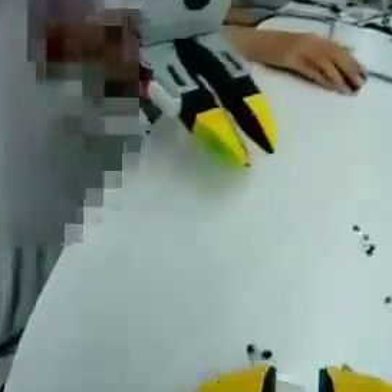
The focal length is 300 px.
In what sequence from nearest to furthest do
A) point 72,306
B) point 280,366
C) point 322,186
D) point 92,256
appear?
point 280,366 → point 72,306 → point 92,256 → point 322,186

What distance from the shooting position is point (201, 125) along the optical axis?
20.9cm

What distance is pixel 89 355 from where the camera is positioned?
157mm

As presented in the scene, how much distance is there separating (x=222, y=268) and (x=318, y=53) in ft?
1.051

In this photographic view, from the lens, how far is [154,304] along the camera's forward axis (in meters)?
0.177

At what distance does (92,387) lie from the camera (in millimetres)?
144

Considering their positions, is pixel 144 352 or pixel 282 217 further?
pixel 282 217

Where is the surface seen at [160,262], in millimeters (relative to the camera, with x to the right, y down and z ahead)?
(-25, 42, 197)

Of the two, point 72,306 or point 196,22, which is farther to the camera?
point 196,22

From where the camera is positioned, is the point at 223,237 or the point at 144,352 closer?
the point at 144,352

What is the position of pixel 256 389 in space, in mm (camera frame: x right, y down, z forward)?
(15, 61, 81)

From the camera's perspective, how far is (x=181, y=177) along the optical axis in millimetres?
250

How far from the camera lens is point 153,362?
15.3cm

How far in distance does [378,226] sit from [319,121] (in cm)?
14.8

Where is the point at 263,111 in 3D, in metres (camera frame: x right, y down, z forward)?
(0.049, -0.065, 0.222)

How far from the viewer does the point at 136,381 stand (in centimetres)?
14.6

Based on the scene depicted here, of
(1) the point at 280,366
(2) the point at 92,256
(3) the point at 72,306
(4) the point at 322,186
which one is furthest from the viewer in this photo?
(4) the point at 322,186

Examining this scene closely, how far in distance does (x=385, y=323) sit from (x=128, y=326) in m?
0.161

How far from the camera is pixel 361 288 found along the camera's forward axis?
0.171 m

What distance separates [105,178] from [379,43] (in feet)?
2.146

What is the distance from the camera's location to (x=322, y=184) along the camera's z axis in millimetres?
238

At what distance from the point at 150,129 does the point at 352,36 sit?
0.551 meters

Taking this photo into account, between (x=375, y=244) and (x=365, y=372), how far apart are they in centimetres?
9.9
